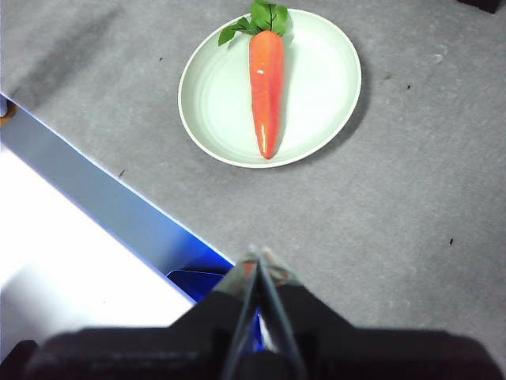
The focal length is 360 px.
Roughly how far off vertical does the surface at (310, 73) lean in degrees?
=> 88
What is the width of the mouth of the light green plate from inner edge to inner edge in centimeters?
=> 19.0
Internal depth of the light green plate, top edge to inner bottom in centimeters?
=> 2.4
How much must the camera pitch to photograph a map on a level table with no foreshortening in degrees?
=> 22
